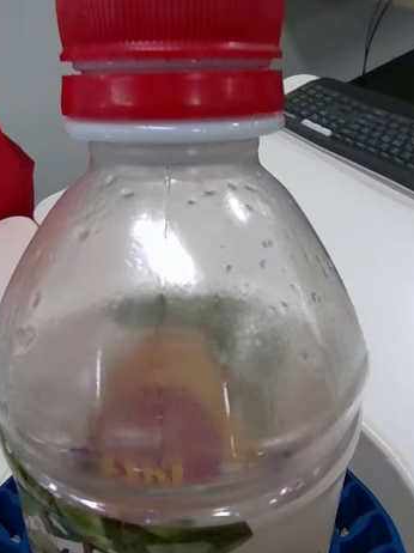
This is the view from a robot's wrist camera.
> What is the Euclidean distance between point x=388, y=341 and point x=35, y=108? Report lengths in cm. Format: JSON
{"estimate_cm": 137}
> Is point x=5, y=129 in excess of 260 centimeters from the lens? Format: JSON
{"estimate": false}
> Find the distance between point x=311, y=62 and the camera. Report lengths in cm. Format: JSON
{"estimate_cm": 219}
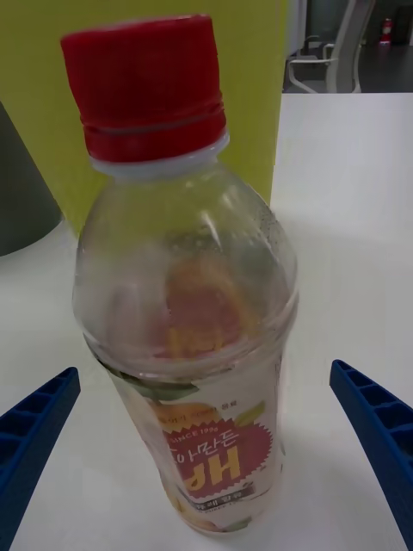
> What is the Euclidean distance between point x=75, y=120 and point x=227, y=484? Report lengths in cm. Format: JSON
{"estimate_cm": 18}
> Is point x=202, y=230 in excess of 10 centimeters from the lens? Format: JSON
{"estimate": false}
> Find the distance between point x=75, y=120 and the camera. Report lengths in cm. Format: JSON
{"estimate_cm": 17}
